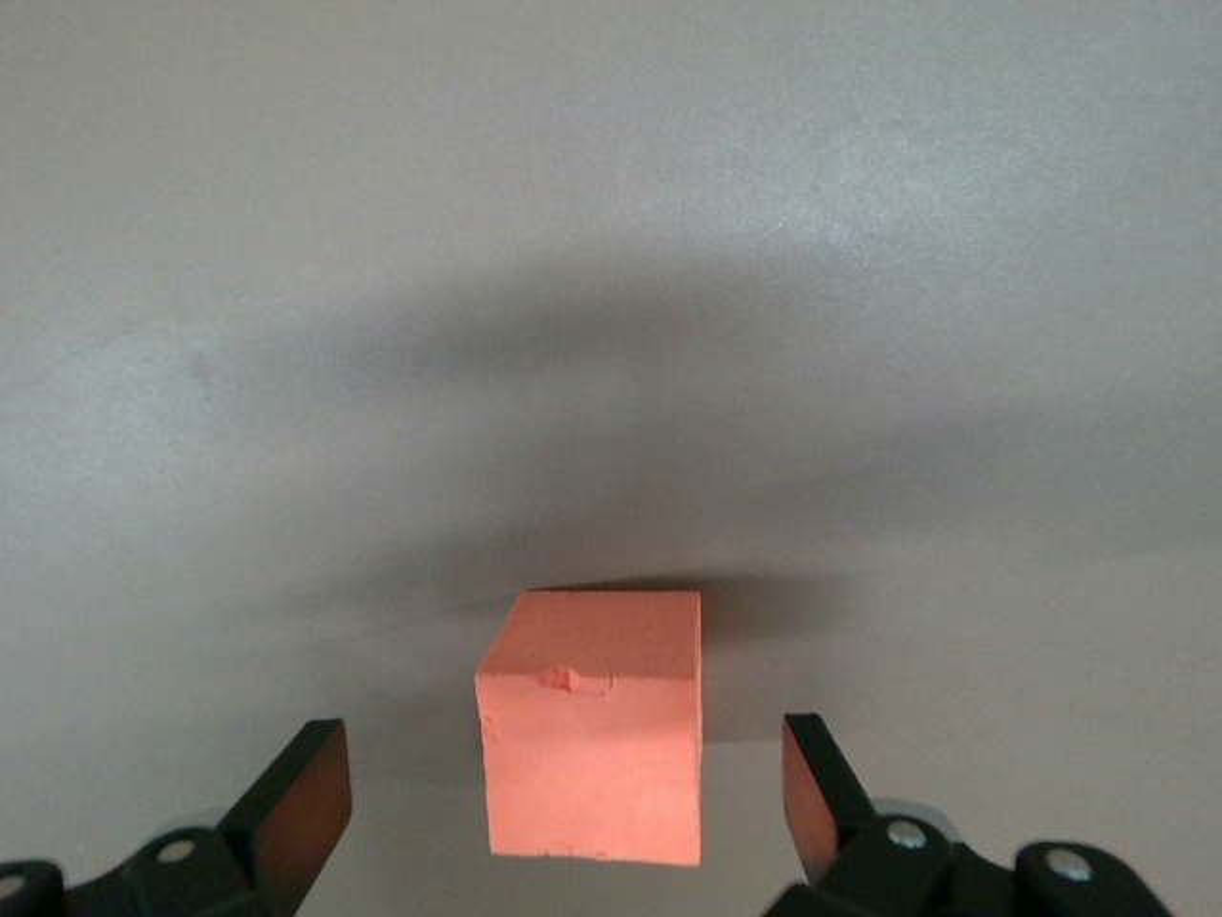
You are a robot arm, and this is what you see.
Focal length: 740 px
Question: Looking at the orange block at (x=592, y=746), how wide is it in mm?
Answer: 64 mm.

